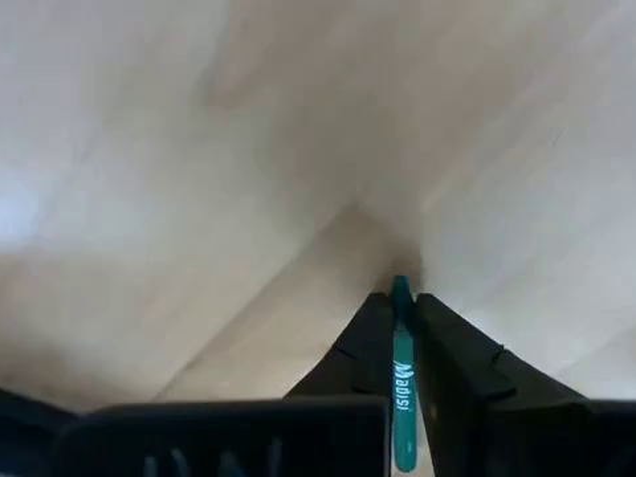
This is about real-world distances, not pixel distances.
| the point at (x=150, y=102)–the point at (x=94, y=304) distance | 0.057 m |
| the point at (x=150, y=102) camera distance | 0.086 m |
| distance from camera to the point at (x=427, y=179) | 0.094 m |
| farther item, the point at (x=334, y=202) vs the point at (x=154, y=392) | The point at (x=154, y=392) |
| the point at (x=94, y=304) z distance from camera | 0.115 m |
